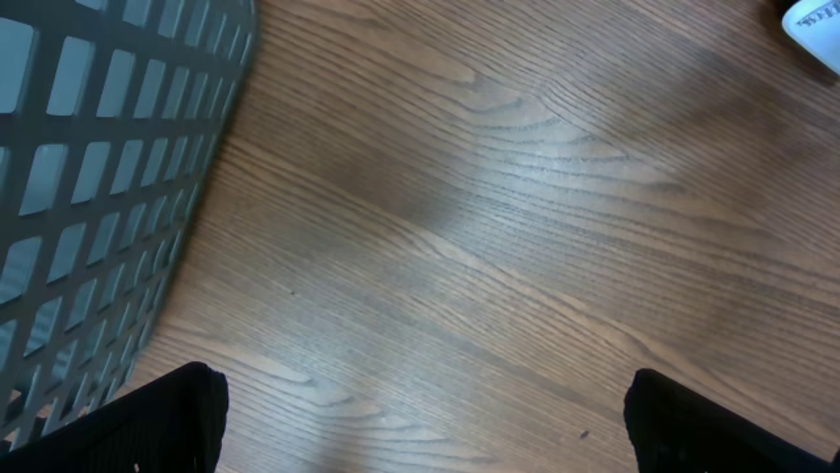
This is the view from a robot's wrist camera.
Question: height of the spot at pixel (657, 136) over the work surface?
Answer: It's 0.000m up.

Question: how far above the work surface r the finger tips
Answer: The drop is 0.247m.

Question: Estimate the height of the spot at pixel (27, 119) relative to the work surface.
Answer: It's 0.200m up.

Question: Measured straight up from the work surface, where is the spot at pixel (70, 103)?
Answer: Its height is 0.185m.

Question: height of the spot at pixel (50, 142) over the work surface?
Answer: Its height is 0.189m.

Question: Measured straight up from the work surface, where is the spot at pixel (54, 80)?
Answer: It's 0.194m up.

